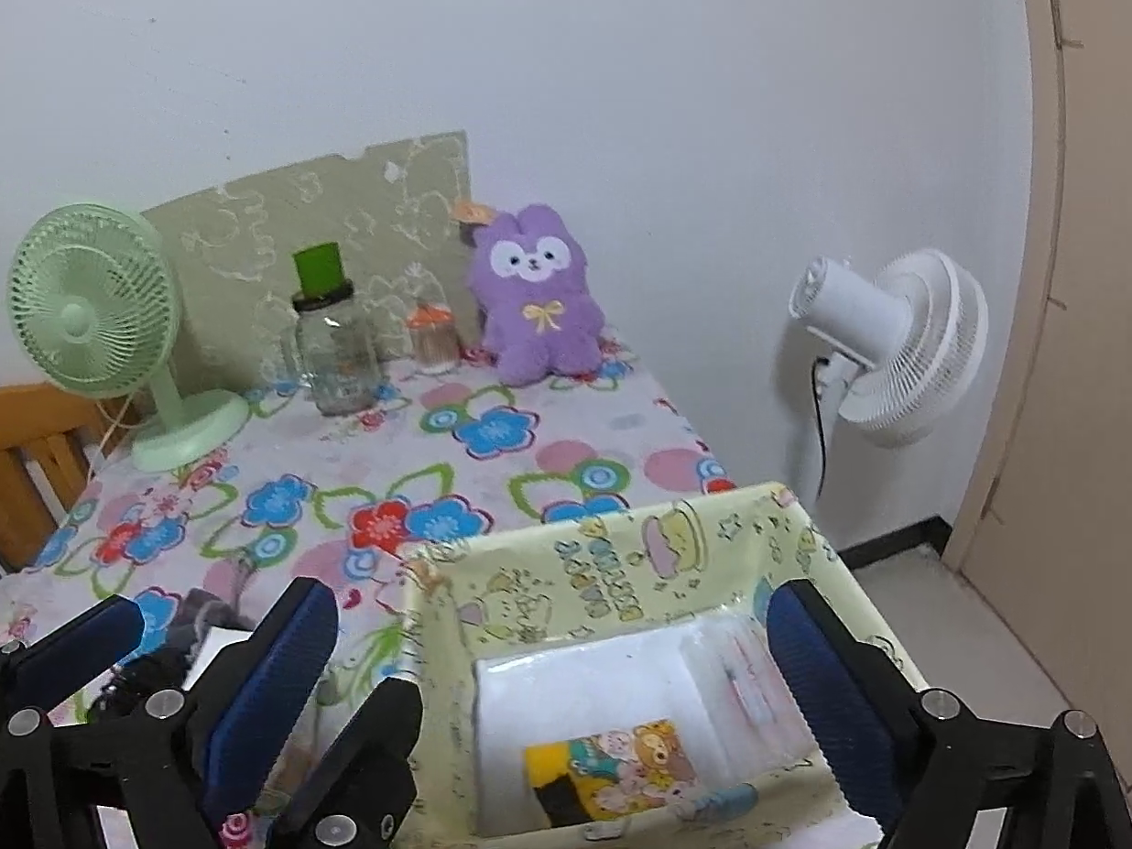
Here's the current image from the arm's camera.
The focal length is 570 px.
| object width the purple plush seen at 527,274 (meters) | 0.122 |
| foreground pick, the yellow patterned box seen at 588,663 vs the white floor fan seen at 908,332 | yellow patterned box |
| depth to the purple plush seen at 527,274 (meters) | 0.612 |
